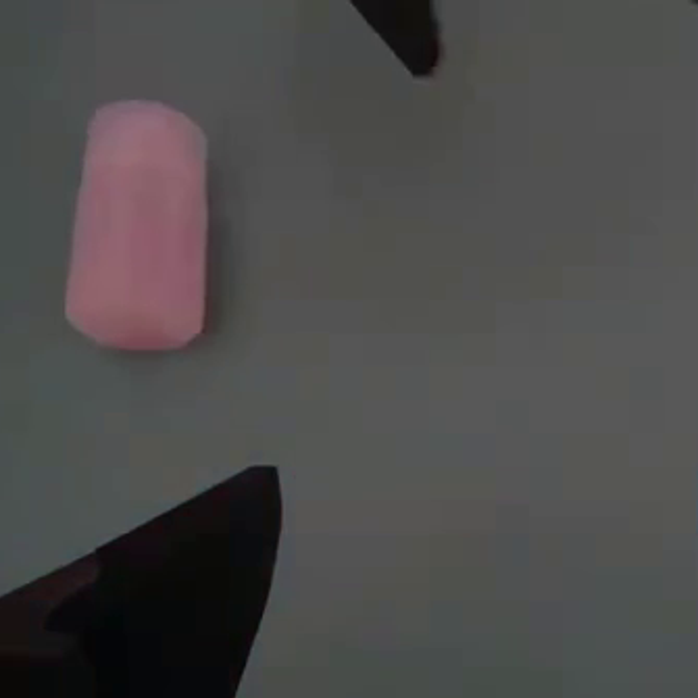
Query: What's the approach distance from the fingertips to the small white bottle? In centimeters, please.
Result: 7.4 centimeters
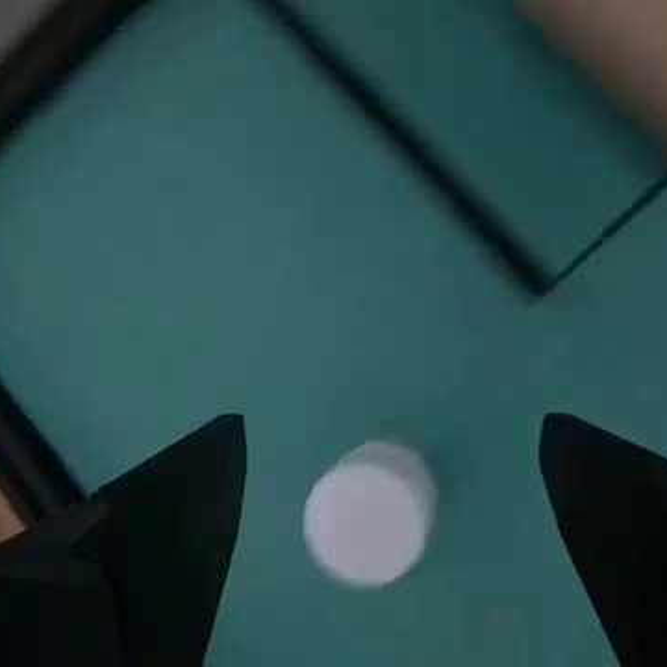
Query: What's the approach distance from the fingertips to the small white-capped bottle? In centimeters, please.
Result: 2.5 centimeters
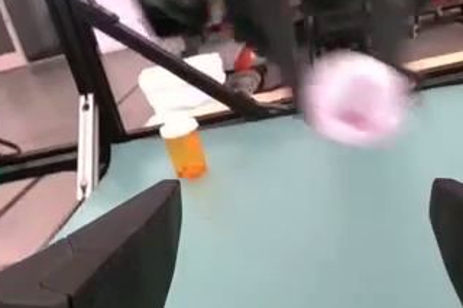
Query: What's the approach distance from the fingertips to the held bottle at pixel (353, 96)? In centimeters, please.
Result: 6.8 centimeters
